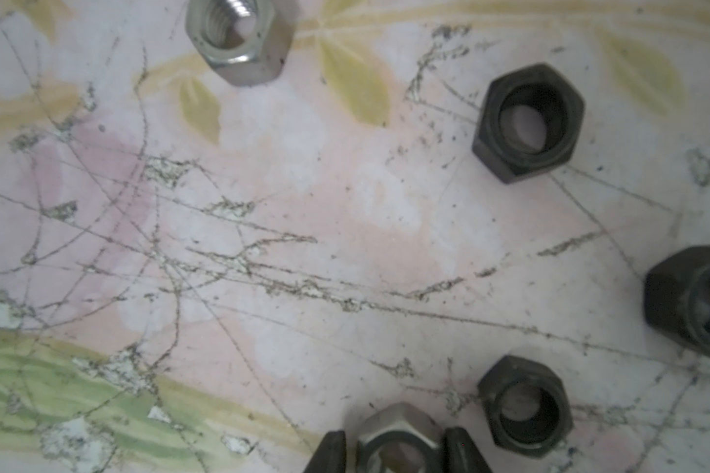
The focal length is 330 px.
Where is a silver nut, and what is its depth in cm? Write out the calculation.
Pixel: (231, 6)
Opposite edges: (200, 55), (273, 3)
Apparent size = sqrt((273 - 200)^2 + (55 - 3)^2) = 90 px
Real size ≈ 2.3 cm
Depth = focal length * real size / apparent size = 330 * 2.3 / 90 = 8.4 cm
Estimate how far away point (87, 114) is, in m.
0.104
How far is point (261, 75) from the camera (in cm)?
9.5
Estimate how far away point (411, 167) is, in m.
0.096
